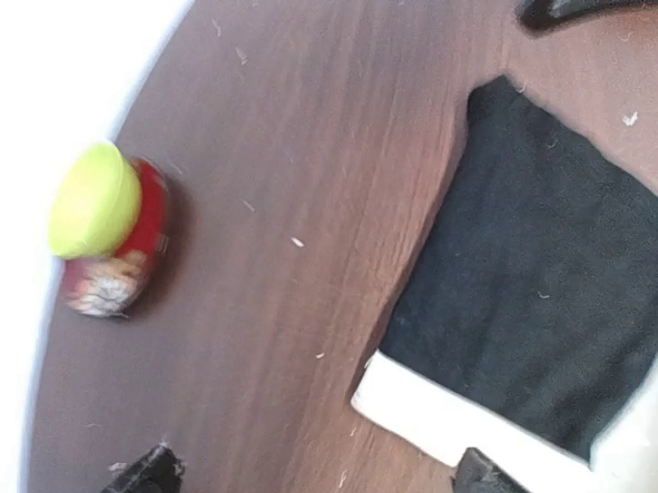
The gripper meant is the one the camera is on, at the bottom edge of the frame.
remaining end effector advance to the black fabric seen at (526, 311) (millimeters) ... 113
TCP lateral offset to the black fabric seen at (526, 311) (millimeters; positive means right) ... 127
